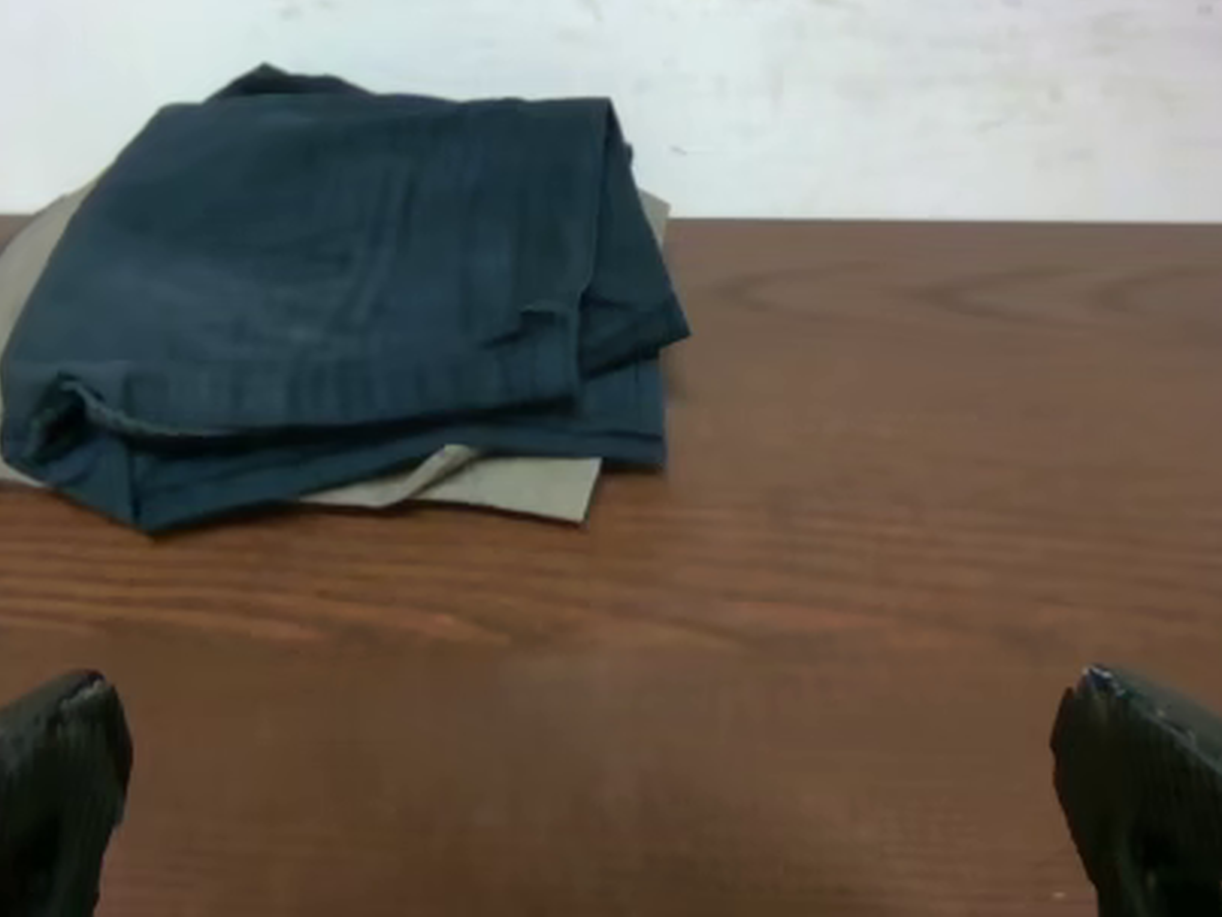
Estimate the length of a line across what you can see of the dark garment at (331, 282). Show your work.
Actual span ≈ 25.2 cm
Endpoints: (16, 324), (652, 241)
Apparent span = sqrt((652 - 16)^2 + (324 - 241)^2) = 641 px
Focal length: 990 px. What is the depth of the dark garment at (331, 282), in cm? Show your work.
Depth = focal length * actual span / apparent span = 990 * 25.2 / 641 = 38.9 cm
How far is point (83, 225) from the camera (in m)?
0.406
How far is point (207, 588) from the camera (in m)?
0.339
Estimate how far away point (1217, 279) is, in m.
0.537
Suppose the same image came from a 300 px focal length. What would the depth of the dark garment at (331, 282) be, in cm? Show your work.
Depth = focal length * actual span / apparent span = 300 * 25.2 / 641 = 11.8 cm
